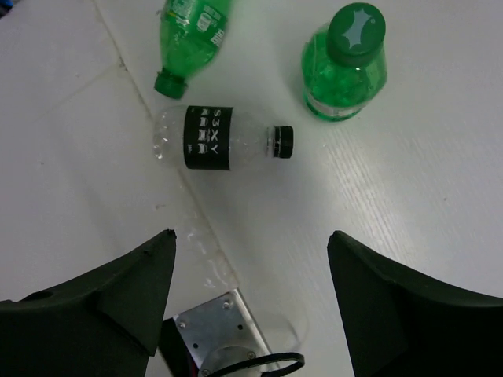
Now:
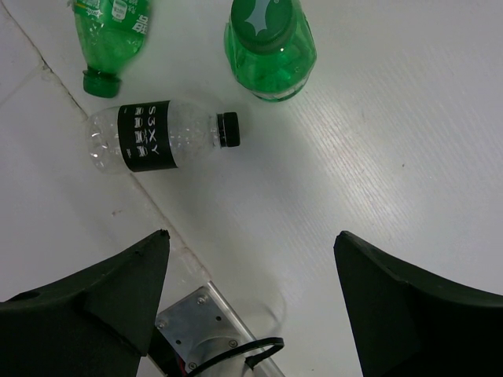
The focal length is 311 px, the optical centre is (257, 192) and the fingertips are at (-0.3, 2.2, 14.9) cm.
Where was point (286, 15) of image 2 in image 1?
[378, 36]
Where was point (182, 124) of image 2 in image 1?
[243, 129]
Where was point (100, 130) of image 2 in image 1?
[167, 124]
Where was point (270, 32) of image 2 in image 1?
[362, 47]
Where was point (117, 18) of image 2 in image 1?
[200, 29]
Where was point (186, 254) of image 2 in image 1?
[218, 257]
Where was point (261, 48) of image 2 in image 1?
[349, 60]
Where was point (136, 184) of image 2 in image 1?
[183, 182]
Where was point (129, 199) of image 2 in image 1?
[174, 195]
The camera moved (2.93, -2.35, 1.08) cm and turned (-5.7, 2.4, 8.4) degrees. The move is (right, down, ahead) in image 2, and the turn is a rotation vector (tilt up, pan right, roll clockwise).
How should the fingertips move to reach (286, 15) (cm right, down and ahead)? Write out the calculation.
Same point in image 1: (378, 36)
Lens distortion: small
Without the rotation = (378, 36) rotated by (5.7, -2.4, -8.4) degrees = (343, -18)
Disparity in x = 343 - 286 = 57 px
Pixels from centre = 343 - 257 = 86 px
Depth = (focal length · move right - pixels from centre · move ahead) / disparity = (311 · 2.93 - 86 · 1.08) / 57 = (911.23 - 92.88) / 57 = 818.35 / 57 = 14.4 cm
Right of the camera = (x - centre x) · depth / focal length = (286 - 257) · 14.4 / 311 = 1.3 cm
Down from the camera = (y - centre y) · depth / focal length = (15 - 192) · 14.4 / 311 = -8.2 cm
Offset = (right, down, depth) - fingertips = (1.3, -8.2, 14.4) - (-0.3, 2.2, 14.9) = (1.6, -10.4, -0.5) cm
Would the fingertips close on that exact spot? no
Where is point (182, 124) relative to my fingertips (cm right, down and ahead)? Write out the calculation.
Same point in image 1: (243, 129)
Lens distortion: small
Without the rotation = (243, 129) rotated by (5.7, -2.4, -8.4) degrees = (218, 100)
Disparity in x = 218 - 182 = 36 px
Pixels from centre = 218 - 257 = -39 px
Depth = (focal length · move right - pixels from centre · move ahead) / disparity = (311 · 2.93 - (-39) · 1.08) / 36 = (911.23 - (-42.12)) / 36 = 953.35 / 36 = 26.5 cm
Right of the camera = (x - centre x) · depth / focal length = (182 - 257) · 26.5 / 311 = -6.4 cm
Down from the camera = (y - centre y) · depth / focal length = (124 - 192) · 26.5 / 311 = -5.8 cm
Offset = (right, down, depth) - fingertips = (-6.4, -5.8, 26.5) - (-0.3, 2.2, 14.9) = (-6.1, -8.0, 11.6) cm
Would the fingertips close on that exact spot? no
